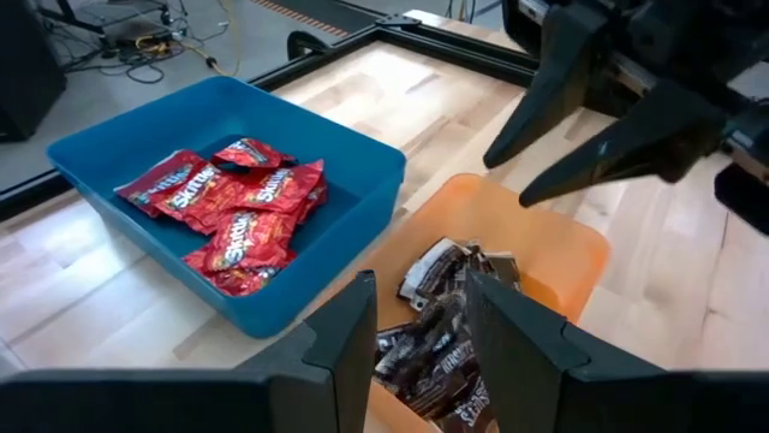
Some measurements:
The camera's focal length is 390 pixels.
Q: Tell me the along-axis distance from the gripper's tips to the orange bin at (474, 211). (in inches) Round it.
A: 9
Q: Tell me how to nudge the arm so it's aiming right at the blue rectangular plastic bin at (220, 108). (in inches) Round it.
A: left: 8, then up: 1
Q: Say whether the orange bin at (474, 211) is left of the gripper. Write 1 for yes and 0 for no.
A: 0
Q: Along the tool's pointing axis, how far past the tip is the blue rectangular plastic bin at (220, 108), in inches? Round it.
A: 14
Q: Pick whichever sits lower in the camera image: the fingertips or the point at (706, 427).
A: the point at (706, 427)
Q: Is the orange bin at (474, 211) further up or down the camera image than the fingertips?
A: up
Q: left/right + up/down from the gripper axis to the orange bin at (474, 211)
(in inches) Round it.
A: right: 2, then down: 2
